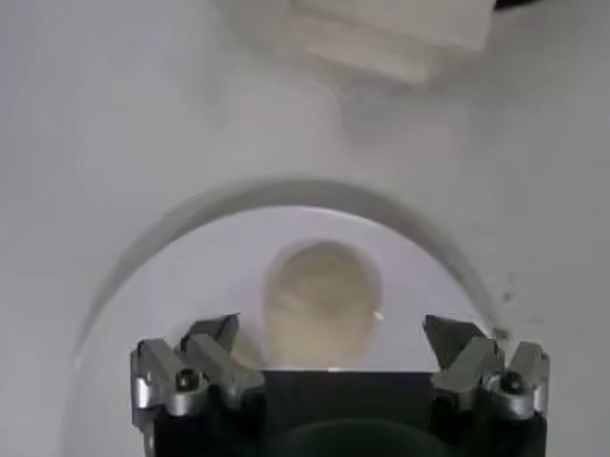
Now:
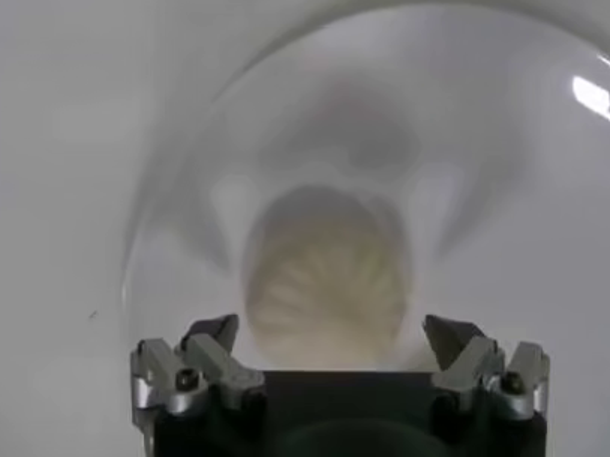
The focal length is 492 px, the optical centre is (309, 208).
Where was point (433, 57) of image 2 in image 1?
[305, 237]
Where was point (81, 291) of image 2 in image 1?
[31, 383]
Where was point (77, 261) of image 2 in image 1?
[32, 360]
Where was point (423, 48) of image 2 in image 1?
[298, 231]
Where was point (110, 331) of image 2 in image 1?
[48, 416]
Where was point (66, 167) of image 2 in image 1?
[36, 289]
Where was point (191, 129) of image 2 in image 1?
[130, 270]
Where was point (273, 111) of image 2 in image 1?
[188, 266]
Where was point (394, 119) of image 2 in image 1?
[276, 276]
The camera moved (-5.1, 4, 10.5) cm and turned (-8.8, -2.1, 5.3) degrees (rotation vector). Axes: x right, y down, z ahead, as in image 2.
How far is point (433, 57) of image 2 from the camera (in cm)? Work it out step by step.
In image 1: (305, 237)
Lens distortion: small
With the camera's turn undone = (305, 237) rotated by (8.8, 2.1, -5.3) degrees = (322, 161)
Shift in x = 322 − 433 = -111 px
Pixels from centre = 322 − 309 = 13 px
Depth = (focal length × move right − pixels from centre × move ahead) ÷ shift = (492 × (-5.1) − 13 × 10.5) ÷ (-111) = (-2509.2 − 136.5) ÷ (-111) = -2645.7 ÷ (-111) = 23.8 cm
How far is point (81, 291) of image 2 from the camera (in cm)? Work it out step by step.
In image 1: (31, 383)
Lens distortion: small
With the camera's turn undone = (31, 383) rotated by (8.8, 2.1, -5.3) degrees = (79, 322)
Shift in y = 322 − 291 = 31 px
Pixels from centre = 322 − 208 = 114 px
Depth = (focal length × move down − pixels from centre × move ahead) ÷ shift = (492 × 4 − 114 × 10.5) ÷ 31 = (1968 − 1197) ÷ 31 = 771 ÷ 31 = 24.9 cm
